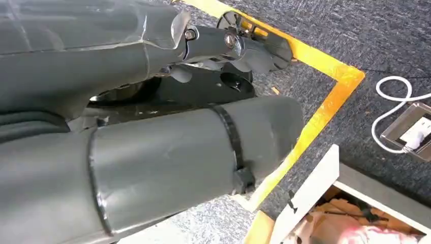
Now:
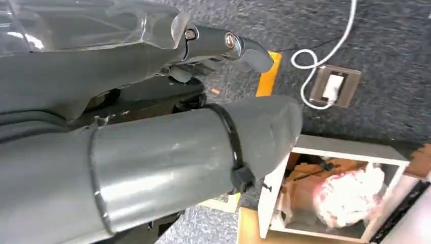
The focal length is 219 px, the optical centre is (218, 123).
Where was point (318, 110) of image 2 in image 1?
[387, 152]
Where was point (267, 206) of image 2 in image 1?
[285, 224]
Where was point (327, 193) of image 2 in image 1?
[358, 241]
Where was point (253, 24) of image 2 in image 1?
[345, 30]
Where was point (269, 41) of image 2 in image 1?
[357, 55]
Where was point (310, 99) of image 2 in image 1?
[381, 136]
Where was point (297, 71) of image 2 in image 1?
[378, 99]
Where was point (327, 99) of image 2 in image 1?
[404, 143]
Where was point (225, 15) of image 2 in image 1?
[315, 11]
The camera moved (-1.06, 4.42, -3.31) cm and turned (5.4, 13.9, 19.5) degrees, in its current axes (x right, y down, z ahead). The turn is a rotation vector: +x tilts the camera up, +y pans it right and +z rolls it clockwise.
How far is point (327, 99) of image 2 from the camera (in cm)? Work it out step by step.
Same point in image 1: (404, 143)
Lens distortion: small
Without the rotation = (404, 143) rotated by (-5.4, -13.9, -19.5) degrees = (328, 113)
Disparity in y = 113 - 99 = 14 px
Pixels from centre = 113 - 123 = -10 px
Depth = (focal length · move down - pixels from centre · move ahead) / disparity = (219 · 4.42 - (-10) · (-3.31)) / 14 = (967.98 - 33.1) / 14 = 934.88 / 14 = 66.8 cm
